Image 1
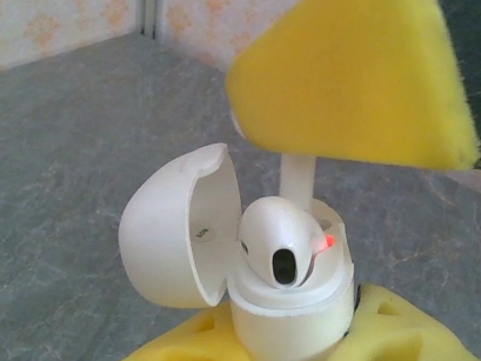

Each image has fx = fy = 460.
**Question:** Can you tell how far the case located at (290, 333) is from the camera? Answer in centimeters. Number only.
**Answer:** 6.9

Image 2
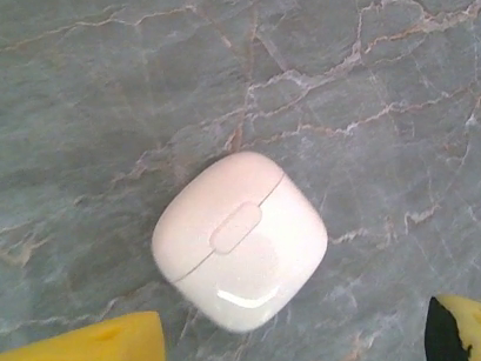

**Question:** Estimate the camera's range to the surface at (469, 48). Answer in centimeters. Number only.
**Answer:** 17.1

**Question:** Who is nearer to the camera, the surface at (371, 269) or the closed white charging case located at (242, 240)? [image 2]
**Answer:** closed white charging case located at (242, 240)

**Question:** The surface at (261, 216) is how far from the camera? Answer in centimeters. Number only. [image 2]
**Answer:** 13.2

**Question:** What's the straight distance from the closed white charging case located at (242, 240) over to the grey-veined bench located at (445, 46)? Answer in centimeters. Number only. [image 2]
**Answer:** 11.0

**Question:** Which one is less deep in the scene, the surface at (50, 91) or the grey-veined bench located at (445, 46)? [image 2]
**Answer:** surface at (50, 91)

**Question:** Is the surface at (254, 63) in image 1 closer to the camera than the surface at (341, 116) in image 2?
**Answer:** yes

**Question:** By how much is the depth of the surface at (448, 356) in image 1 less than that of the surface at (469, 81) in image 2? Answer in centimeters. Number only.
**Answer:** 10.7

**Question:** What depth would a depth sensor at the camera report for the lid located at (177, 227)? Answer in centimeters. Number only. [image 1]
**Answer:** 6.9

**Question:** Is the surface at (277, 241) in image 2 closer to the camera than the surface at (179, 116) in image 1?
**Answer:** yes

